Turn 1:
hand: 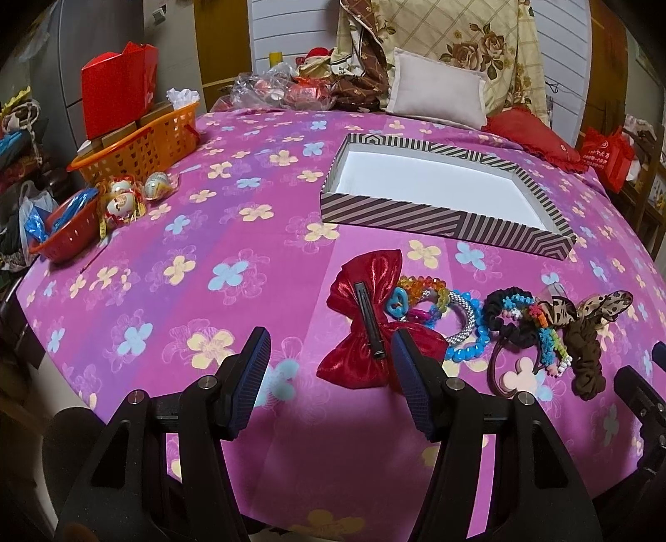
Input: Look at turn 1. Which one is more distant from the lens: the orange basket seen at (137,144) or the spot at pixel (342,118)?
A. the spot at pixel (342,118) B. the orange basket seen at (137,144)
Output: A
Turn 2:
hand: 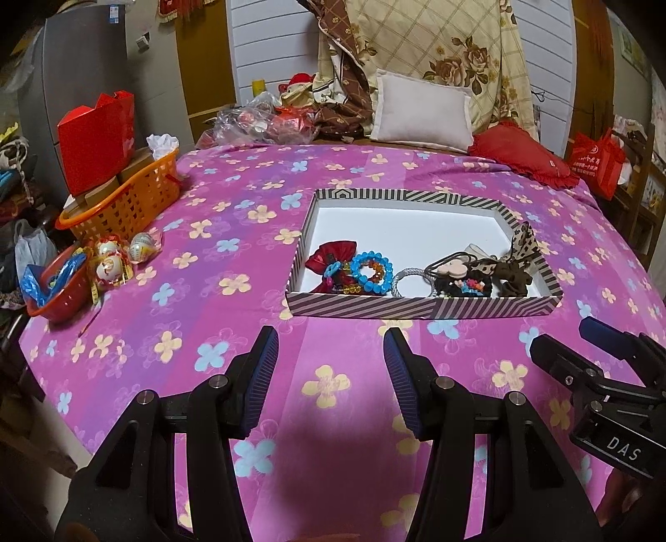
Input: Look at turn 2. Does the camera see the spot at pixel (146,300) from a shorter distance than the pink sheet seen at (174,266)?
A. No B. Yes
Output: B
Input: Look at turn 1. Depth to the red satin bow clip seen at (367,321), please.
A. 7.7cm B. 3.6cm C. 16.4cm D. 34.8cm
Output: C
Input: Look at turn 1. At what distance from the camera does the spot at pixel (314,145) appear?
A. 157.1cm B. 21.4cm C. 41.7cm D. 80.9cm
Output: C
